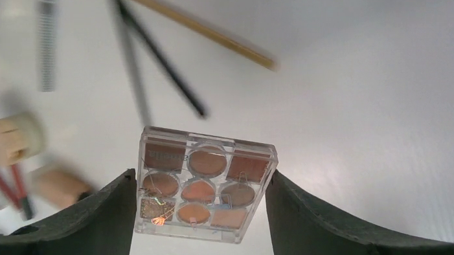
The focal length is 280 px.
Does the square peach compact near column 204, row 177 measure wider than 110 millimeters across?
No

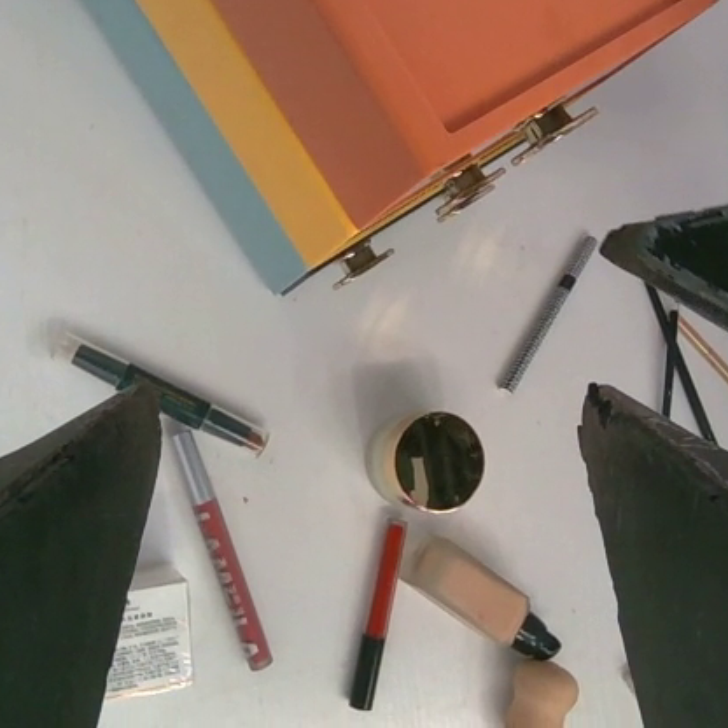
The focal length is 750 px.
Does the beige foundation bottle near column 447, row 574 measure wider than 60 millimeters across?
No

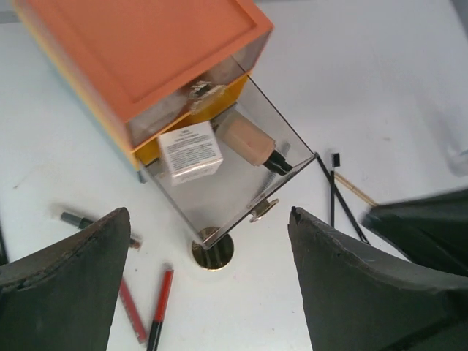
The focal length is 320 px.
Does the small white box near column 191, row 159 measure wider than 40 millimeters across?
Yes

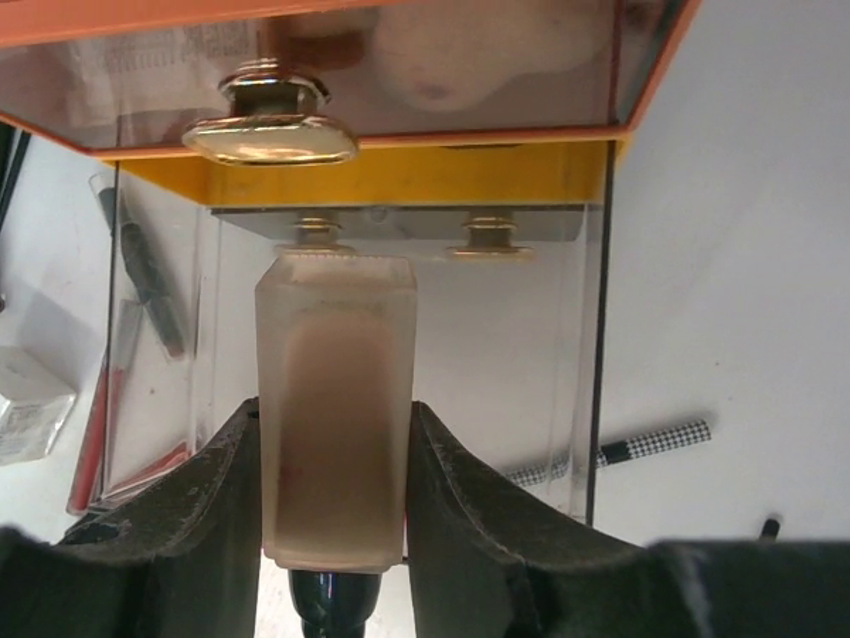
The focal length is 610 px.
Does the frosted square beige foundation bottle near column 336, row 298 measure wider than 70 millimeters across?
No

